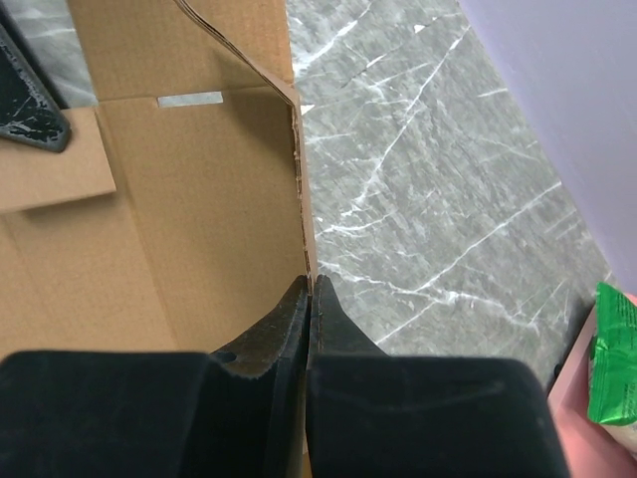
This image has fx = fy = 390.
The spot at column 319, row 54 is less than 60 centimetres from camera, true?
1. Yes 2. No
1. Yes
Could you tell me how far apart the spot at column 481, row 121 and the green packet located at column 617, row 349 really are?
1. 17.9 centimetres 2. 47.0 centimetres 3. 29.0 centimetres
3. 29.0 centimetres
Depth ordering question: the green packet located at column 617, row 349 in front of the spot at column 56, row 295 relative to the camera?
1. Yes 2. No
2. No
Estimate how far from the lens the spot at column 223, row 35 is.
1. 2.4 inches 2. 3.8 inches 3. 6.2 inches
3. 6.2 inches
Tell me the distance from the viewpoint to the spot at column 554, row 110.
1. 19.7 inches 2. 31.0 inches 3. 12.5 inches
1. 19.7 inches
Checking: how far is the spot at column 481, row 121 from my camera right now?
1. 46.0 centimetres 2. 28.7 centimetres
1. 46.0 centimetres
